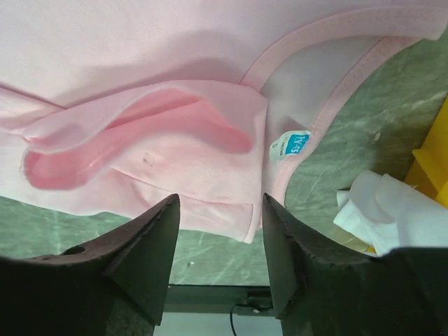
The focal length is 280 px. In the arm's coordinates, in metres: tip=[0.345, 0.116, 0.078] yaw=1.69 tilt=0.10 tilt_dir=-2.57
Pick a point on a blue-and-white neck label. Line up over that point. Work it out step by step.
Blue-and-white neck label: pixel (290, 145)
Where the gripper would land: (224, 147)
Offset right in the image ≈ 0.045 m
Offset up in the image ≈ -0.007 m
Image right, in the arm's axes = (cos(yaw), sin(yaw)) = (cos(1.69), sin(1.69)) = (-0.119, 0.993)
Image up, in the arm's axes = (-sin(yaw), cos(yaw)) = (-0.993, -0.119)
Move = offset right × image right + offset up × image up = 0.045 × (-0.119, 0.993) + (-0.007) × (-0.993, -0.119) = (0.002, 0.046) m
Goal = tip + move = (0.345, 0.116) + (0.002, 0.046) = (0.347, 0.162) m
Length of the move = √(0.002² + 0.046²) = 0.046 m
Lined up already (within 0.02 m)? 0.046 ≥ 0.02, so no
